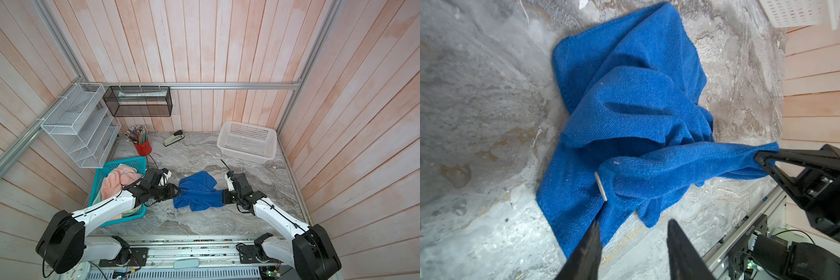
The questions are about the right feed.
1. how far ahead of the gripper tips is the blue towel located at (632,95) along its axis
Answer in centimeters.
8
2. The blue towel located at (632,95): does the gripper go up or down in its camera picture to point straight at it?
up
